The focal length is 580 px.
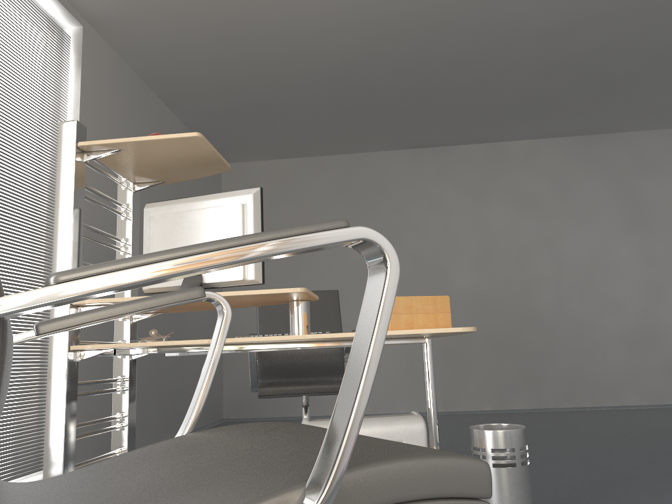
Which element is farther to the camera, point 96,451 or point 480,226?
point 480,226

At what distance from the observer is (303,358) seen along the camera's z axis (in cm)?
324

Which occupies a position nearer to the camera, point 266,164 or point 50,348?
point 50,348

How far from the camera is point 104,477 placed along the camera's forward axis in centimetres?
77

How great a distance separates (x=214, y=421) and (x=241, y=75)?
11.6 ft

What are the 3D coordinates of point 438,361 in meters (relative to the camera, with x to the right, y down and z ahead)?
(1.11, 1.19, 6.31)

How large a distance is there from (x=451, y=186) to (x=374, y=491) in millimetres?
6262

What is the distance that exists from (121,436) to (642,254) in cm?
574

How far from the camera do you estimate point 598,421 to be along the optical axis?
5094mm

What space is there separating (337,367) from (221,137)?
3654 mm

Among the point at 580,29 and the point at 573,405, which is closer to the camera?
the point at 580,29

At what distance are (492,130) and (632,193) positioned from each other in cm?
170

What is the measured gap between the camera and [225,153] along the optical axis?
6.63m

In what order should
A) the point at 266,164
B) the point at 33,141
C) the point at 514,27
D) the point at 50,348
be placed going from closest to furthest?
the point at 50,348 → the point at 33,141 → the point at 514,27 → the point at 266,164

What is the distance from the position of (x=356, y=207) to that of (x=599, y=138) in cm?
283

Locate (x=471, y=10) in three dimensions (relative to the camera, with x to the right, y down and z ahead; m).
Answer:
(0.95, -1.68, 4.06)

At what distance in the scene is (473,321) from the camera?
6.34 metres

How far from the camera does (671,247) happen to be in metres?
6.25

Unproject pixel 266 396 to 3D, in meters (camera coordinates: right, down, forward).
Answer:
(-0.32, 0.67, 2.72)

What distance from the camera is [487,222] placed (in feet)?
21.4

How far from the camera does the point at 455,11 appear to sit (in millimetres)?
4062

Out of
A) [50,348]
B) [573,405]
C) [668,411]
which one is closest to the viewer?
[50,348]

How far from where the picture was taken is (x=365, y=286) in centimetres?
654
